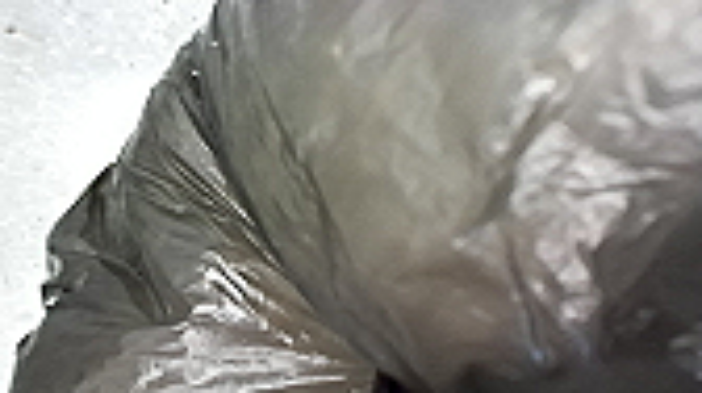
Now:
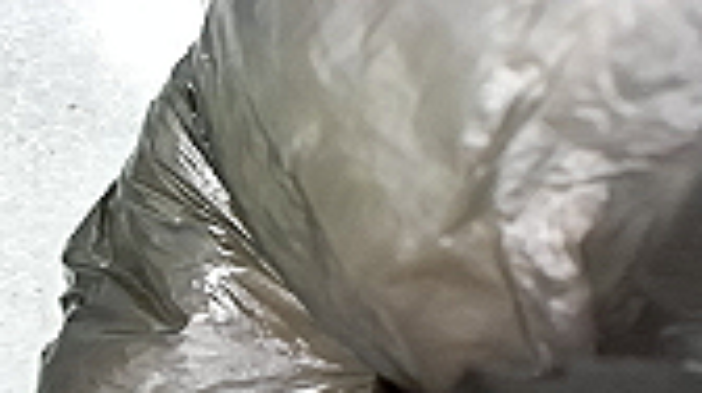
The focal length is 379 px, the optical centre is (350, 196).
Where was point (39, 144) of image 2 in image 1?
out of view
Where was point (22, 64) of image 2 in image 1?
out of view
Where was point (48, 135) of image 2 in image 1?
out of view
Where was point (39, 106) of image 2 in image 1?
out of view
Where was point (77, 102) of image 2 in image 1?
[15, 23]
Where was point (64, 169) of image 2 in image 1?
[8, 109]
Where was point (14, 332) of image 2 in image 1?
out of view
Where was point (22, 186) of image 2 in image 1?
out of view
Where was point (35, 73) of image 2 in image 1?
out of view
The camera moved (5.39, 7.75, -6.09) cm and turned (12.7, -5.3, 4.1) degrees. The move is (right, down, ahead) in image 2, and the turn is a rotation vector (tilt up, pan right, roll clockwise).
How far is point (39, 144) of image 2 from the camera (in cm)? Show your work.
Same point in image 1: out of view, so can't triangulate
Estimated depth ≈ 60.5 cm
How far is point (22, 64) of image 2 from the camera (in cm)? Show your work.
Same point in image 1: out of view, so can't triangulate
Estimated depth ≈ 59.0 cm
